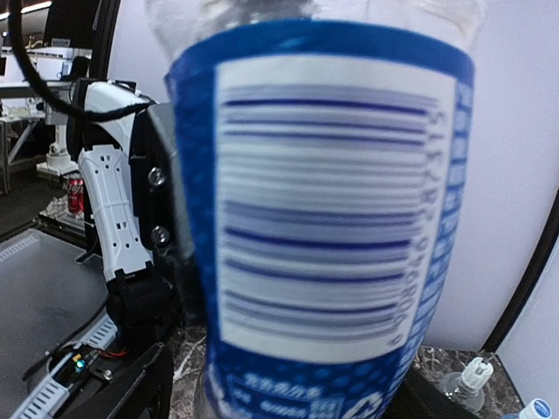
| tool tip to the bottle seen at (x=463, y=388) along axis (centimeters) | 8.1 |
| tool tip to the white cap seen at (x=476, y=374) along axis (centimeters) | 8.2 |
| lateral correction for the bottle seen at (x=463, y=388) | right |
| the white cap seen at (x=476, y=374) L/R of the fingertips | right |
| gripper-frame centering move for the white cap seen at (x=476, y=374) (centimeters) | right: 23.2 / down: 18.8 |
